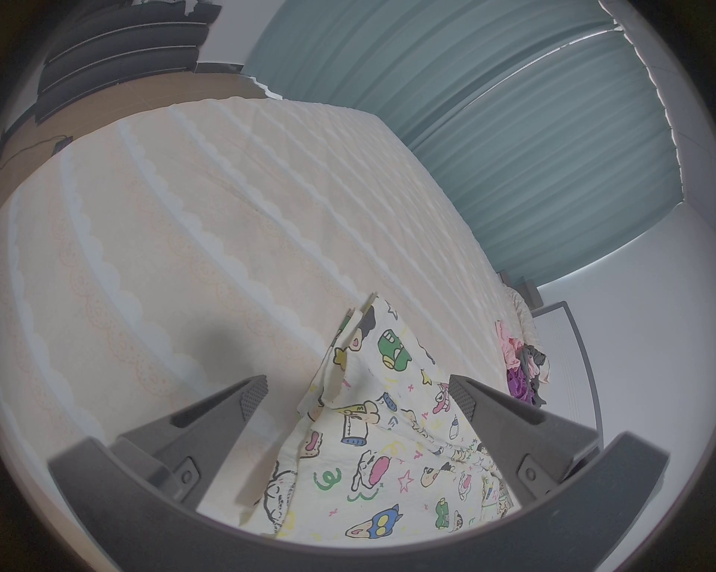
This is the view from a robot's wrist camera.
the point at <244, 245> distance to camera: 151 millimeters
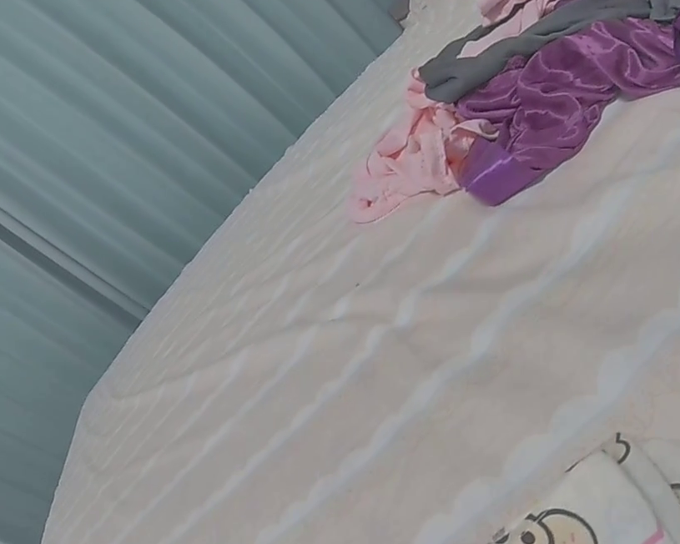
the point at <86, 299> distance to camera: 1468 millimeters
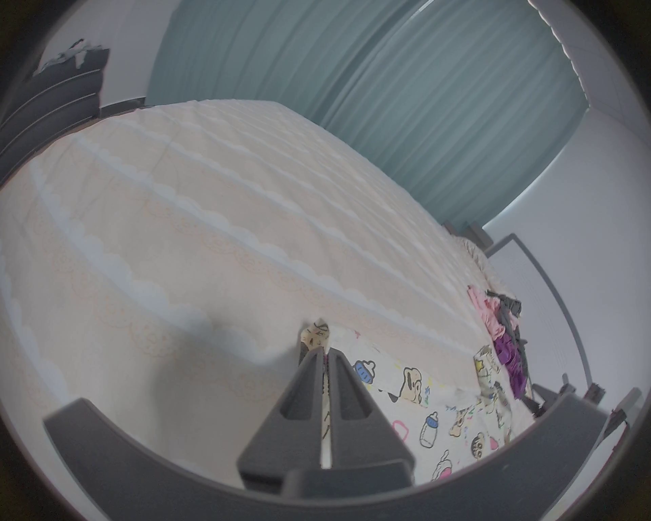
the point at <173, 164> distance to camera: 134 millimeters
